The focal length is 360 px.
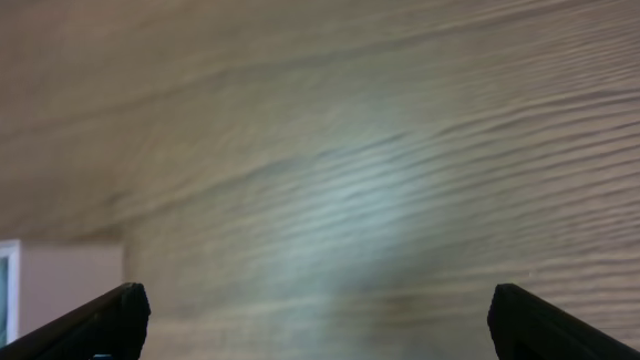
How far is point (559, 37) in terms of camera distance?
1.011 ft

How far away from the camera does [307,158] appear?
0.322 m

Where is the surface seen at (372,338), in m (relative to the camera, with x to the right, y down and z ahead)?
(0.042, 0.125, 0.287)

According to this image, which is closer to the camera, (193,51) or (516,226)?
(516,226)

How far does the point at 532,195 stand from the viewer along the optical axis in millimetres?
289

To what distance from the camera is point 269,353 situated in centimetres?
29.6

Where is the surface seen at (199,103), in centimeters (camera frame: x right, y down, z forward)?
(-11.8, -7.5, 34.8)

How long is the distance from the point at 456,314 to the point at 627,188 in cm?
16.3

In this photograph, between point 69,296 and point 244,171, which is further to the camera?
point 244,171

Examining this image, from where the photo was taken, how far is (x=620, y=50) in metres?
0.299

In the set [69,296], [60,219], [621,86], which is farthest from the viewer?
[60,219]

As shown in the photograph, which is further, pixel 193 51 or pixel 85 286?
pixel 193 51

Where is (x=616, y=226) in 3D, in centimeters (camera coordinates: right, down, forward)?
(22.5, 3.5, 27.6)

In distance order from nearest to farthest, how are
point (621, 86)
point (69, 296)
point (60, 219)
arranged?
point (69, 296), point (621, 86), point (60, 219)

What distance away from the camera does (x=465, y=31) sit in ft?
1.055

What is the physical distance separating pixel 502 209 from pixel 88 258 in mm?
337

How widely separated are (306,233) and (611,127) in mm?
262

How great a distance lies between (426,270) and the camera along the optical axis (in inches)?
11.43

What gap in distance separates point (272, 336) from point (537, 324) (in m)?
0.258

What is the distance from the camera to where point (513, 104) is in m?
0.304

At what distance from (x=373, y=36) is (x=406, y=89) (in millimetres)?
62

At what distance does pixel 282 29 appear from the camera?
1.146 feet

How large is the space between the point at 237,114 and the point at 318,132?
3.18 inches
